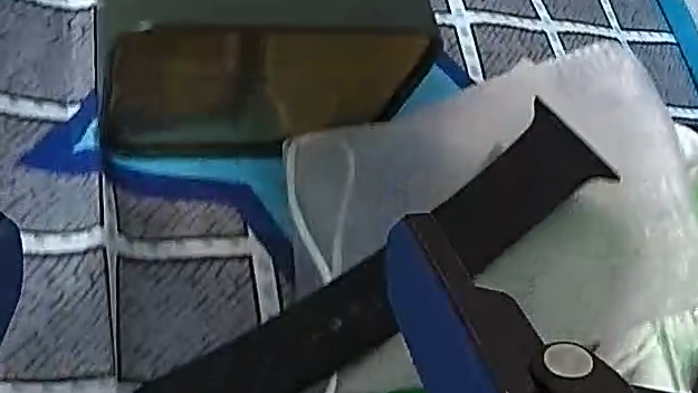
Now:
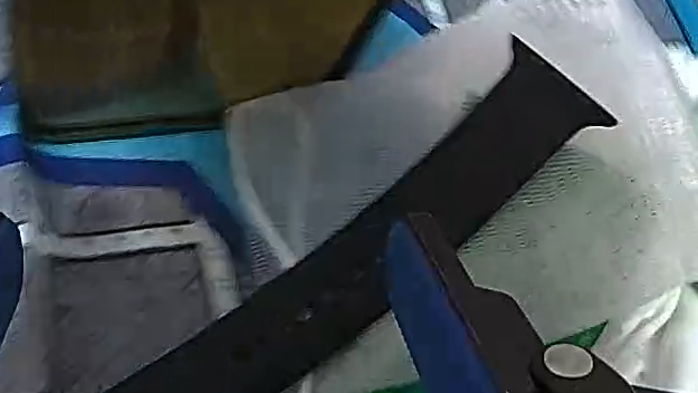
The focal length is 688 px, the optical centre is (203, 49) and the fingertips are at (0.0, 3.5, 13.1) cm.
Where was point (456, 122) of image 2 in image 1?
[481, 168]
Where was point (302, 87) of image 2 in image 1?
[350, 126]
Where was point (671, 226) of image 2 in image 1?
[653, 274]
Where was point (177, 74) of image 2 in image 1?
[243, 106]
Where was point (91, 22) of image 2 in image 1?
[169, 55]
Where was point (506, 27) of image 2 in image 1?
[532, 88]
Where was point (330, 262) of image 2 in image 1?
[360, 281]
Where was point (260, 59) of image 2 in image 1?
[316, 99]
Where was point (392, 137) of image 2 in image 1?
[425, 177]
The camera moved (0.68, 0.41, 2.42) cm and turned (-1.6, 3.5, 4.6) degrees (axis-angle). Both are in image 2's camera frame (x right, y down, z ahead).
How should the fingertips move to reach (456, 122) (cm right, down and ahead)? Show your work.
Same point in image 1: (481, 168)
Lens distortion: too large to triangulate
Depth ≈ 14.6 cm
Right of the camera ≈ 5.7 cm
Down from the camera ≈ 1.6 cm
From the fingertips = (right, down, depth) - fingertips = (5.7, 1.6, 14.6) - (0.0, 3.5, 13.1) = (5.7, -1.9, 1.5) cm
Between the fingers? no
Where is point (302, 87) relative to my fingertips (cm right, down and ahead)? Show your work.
Same point in image 1: (350, 126)
Lens distortion: small
Without the rotation = (350, 126) rotated by (1.6, -3.5, -4.6) degrees = (311, 96)
Disparity in x = 311 - 302 = 9 px, too small to triangulate
Depth ≈ 16.6 cm
Right of the camera = (x - centre x) · depth / focal length = (302 - 203) · 16.6 / 688 = 2.4 cm
Down from the camera = (y - centre y) · depth / focal length = (87 - 49) · 16.6 / 688 = 0.9 cm
From the fingertips = (right, down, depth) - fingertips = (2.4, 0.9, 16.6) - (0.0, 3.5, 13.1) = (2.4, -2.6, 3.5) cm
Between the fingers? no
